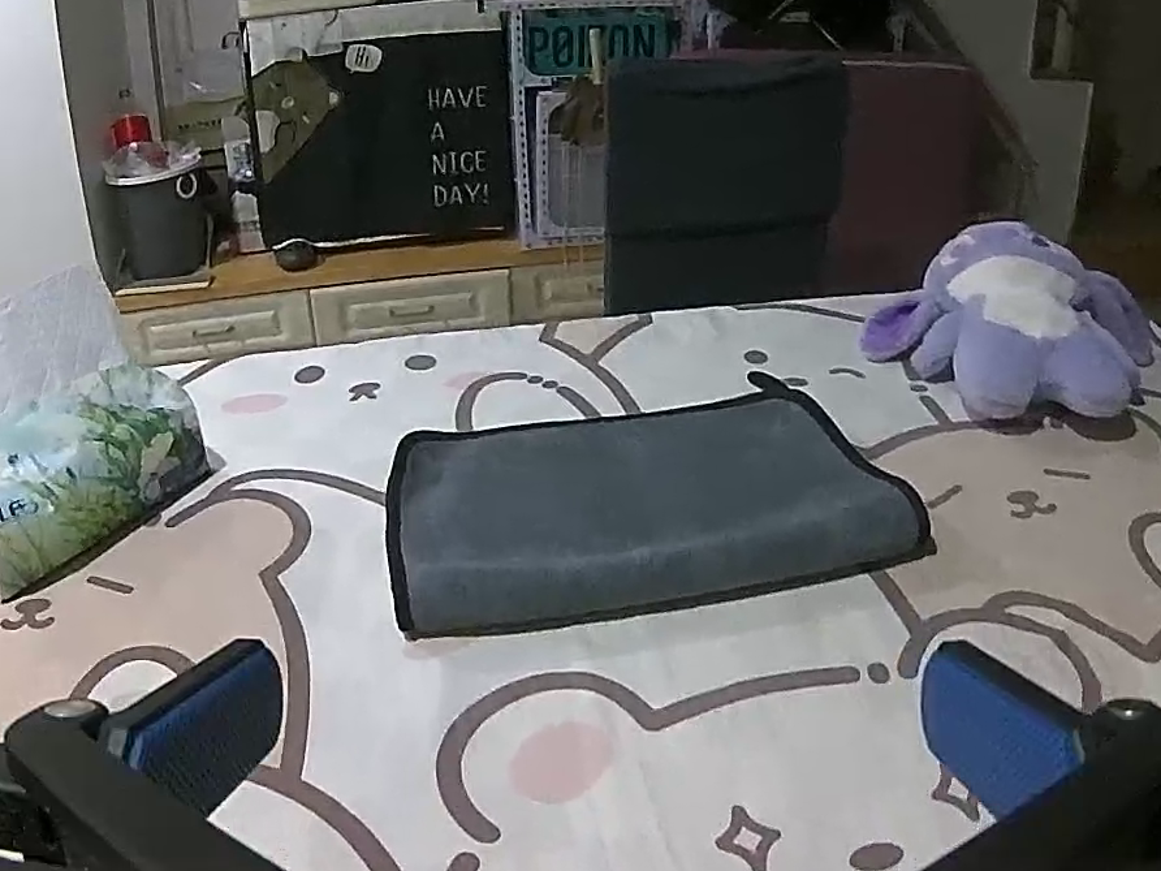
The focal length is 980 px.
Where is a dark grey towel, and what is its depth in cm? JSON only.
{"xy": [521, 527], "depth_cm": 55.0}
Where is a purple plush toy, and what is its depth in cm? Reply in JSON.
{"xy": [1005, 315], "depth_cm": 67.8}
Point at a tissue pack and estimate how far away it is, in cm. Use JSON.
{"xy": [29, 492], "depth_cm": 49.3}
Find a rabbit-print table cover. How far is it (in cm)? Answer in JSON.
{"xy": [737, 757], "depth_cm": 42.3}
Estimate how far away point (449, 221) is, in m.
2.309
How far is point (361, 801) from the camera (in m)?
0.399
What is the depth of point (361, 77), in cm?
209.5
